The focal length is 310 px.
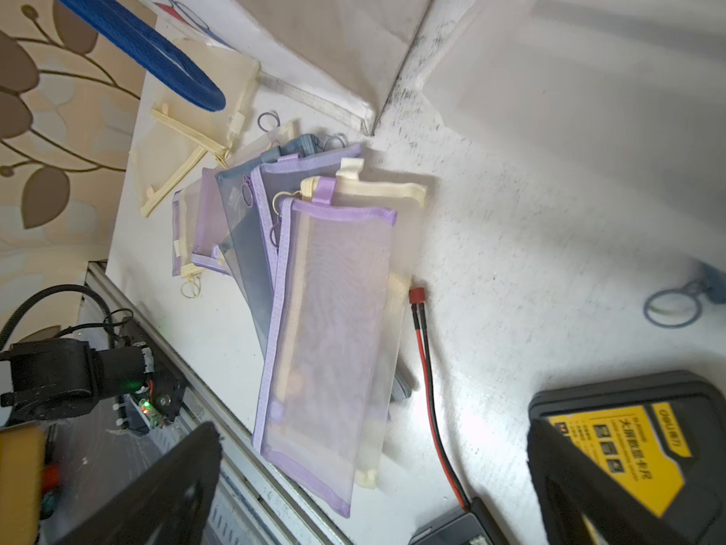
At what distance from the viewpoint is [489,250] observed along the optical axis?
0.23 m

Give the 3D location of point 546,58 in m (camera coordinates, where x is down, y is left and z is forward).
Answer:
(-0.132, -0.121, 0.198)

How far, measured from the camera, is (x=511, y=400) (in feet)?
0.70

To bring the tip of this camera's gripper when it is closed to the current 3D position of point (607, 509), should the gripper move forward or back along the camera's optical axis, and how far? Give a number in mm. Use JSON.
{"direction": "back", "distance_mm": 31}

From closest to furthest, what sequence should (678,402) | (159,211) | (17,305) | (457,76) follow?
(678,402) < (457,76) < (159,211) < (17,305)

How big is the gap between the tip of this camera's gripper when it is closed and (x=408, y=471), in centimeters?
19.3

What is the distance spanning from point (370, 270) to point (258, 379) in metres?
0.19

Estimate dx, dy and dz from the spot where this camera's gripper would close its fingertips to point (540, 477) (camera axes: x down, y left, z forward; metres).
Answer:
(0.008, -0.051, -0.005)

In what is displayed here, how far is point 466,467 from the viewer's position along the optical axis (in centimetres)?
23.0

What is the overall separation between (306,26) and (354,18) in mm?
48

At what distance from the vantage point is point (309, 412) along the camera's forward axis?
11.13 inches

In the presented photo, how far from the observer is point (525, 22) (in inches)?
7.91

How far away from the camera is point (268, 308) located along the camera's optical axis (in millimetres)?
326

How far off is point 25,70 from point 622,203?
836 mm

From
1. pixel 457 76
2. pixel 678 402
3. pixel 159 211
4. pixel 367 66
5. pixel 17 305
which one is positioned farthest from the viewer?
pixel 17 305

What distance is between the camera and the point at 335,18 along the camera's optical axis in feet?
0.72

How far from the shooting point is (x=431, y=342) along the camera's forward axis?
0.811 ft

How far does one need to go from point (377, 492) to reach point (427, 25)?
378mm

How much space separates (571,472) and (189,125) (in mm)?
541

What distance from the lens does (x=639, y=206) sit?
18.0cm

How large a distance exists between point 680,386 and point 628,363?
2.7cm

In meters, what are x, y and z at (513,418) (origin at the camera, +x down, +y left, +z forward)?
(0.095, -0.105, 0.214)

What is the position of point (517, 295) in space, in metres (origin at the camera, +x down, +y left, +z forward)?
(0.015, -0.109, 0.215)

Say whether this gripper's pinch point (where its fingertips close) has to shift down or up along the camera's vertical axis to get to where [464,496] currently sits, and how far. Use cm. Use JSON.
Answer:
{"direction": "down", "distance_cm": 10.2}

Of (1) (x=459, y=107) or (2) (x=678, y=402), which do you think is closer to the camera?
(2) (x=678, y=402)

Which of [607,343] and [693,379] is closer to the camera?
[693,379]

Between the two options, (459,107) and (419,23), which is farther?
(419,23)
